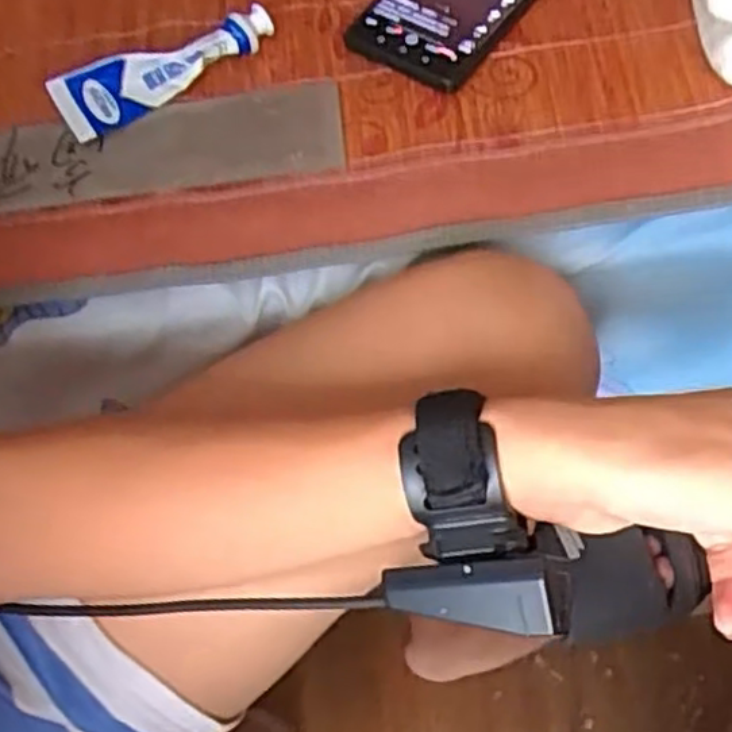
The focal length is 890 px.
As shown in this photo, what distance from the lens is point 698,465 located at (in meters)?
0.295

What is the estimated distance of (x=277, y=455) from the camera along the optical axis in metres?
0.338

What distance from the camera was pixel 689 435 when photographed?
0.301m

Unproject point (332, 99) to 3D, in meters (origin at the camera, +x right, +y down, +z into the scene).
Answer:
(-0.018, -0.147, 0.502)

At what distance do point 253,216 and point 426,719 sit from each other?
0.557m

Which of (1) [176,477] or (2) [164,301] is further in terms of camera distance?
(2) [164,301]

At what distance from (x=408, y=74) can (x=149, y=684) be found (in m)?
0.348

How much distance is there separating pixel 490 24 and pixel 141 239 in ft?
0.737

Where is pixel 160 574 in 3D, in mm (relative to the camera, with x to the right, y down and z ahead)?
(-84, 85, 363)

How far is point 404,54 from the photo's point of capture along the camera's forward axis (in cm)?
50.5

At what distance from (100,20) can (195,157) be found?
13.5cm

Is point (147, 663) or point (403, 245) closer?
point (147, 663)

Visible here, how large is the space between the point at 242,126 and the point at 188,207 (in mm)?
57

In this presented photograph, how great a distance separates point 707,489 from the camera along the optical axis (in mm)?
294

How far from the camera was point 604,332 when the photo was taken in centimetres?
49.1

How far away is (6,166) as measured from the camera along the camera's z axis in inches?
19.71

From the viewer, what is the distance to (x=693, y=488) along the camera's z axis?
295 millimetres

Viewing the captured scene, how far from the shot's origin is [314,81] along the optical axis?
51.1cm

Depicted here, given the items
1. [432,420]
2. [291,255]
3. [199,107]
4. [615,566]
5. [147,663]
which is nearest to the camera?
[432,420]

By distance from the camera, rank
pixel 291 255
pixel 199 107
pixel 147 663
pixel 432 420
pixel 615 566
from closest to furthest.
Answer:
pixel 432 420 < pixel 147 663 < pixel 291 255 < pixel 199 107 < pixel 615 566

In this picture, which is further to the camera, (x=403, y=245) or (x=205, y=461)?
(x=403, y=245)

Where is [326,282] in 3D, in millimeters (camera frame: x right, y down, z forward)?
(-20, -43, 466)

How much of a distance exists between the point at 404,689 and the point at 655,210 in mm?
566
